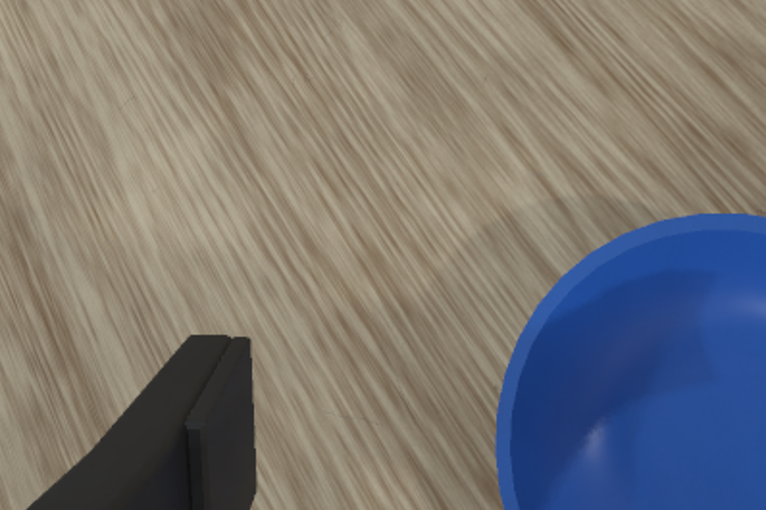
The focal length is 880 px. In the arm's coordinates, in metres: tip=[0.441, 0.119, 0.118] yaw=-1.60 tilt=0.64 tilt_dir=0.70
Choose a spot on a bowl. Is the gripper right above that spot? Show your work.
Bowl: pixel (751, 430)
Where the gripper would land if lowered straight down: (742, 401)
Gap right in the image ≈ 0.001 m
Gap up in the image ≈ -0.005 m
Image right, in the arm's axes = (cos(yaw), sin(yaw)) = (cos(-1.60), sin(-1.60)) = (-0.029, -1.000)
Image up, in the arm's axes = (-sin(yaw), cos(yaw)) = (1.000, -0.029)
Move = gap right · image right + gap up · image up = 0.001 · (-0.029, -1.000) + (-0.005) · (1.000, -0.029) = (-0.005, -0.001) m
New position = tip + move = (0.441, 0.119) + (-0.005, -0.001) = (0.436, 0.118) m
Length of the move = √((-0.005)² + (-0.001)²) = 0.005 m
Lined up (within 0.02 m)? 0.005 < 0.02, so yes
